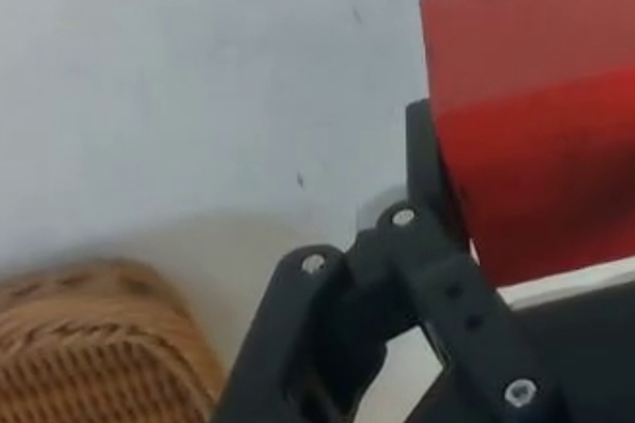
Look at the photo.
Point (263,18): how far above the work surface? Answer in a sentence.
Its height is 0.0 cm.
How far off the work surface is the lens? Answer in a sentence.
The camera is at 36.1 cm.
